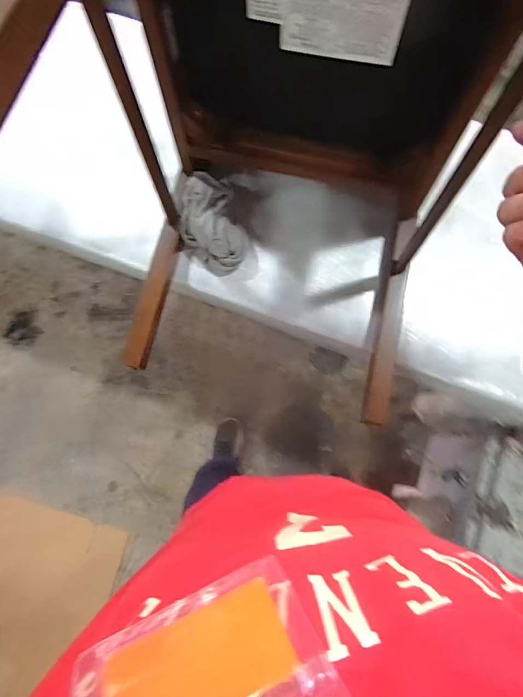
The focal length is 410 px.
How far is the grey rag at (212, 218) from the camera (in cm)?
74.6
